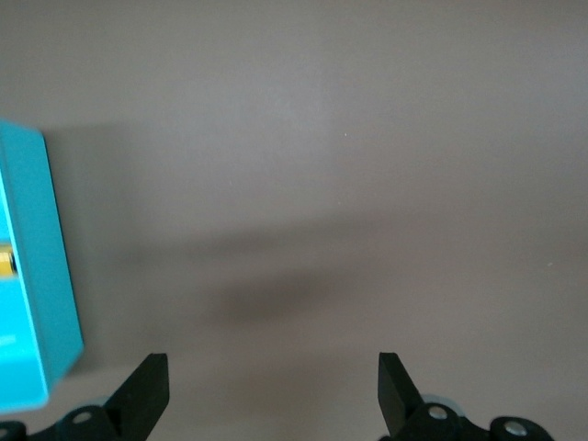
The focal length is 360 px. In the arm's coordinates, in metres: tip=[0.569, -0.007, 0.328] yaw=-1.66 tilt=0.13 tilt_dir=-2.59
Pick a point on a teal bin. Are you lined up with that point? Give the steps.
Teal bin: at (41, 344)
Spot straight below the gripper: (270, 225)
Error right in the picture ≈ -0.243 m
Error up in the picture ≈ -0.096 m
Picture right, in the arm's axes = (cos(yaw), sin(yaw)) = (cos(-1.66), sin(-1.66)) = (-0.089, -0.996)
Picture up, in the arm's axes = (-sin(yaw), cos(yaw)) = (0.996, -0.089)
Move = error right · picture right + error up · picture up = -0.243 · (-0.089, -0.996) + (-0.096) · (0.996, -0.089) = (-0.074, 0.251) m
Goal = tip + move = (0.569, -0.007) + (-0.074, 0.251) = (0.495, 0.244) m
Distance to move = √((-0.074)² + 0.251²) = 0.262 m
Lined up (within 0.02 m)? 0.262 ≥ 0.02, so no
